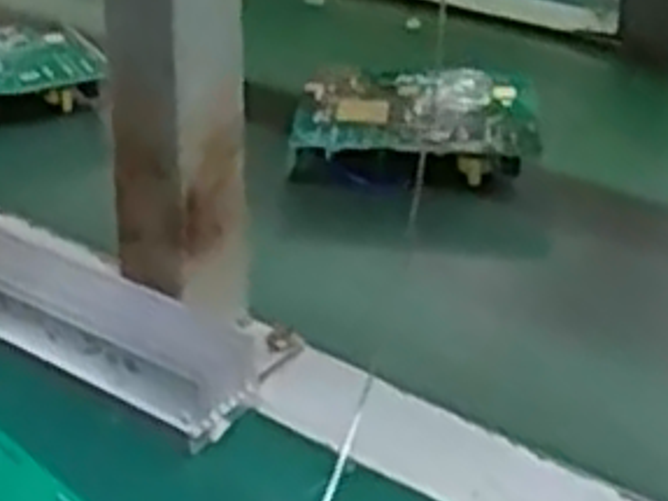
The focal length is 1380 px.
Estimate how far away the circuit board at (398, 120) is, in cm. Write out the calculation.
Edge pixels: (293, 117), (540, 134)
True size ≈ 13.9 cm
Size in the image = √((540 − 293)² + (134 − 117)²) = 248 px
Distance = focal length × true size / size in the image = 1380 × 13.9 / 248 = 77.3 cm
